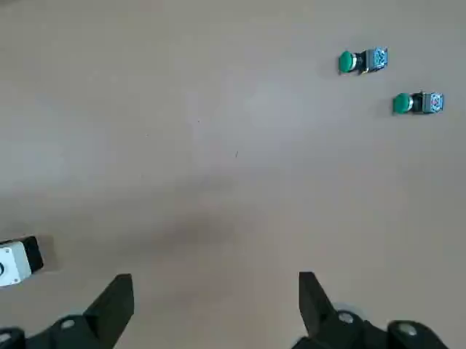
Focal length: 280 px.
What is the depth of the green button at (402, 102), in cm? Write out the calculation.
True span ≈ 3.7 cm
Edge pixels: (402, 93), (402, 113)
Span in the image = 113 - 93 = 20 px
Distance from the camera = focal length × true span / span in the image = 280 × 3.7 / 20 = 51.8 cm
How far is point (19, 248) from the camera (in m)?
0.531
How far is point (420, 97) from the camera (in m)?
0.527
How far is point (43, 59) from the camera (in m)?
0.535
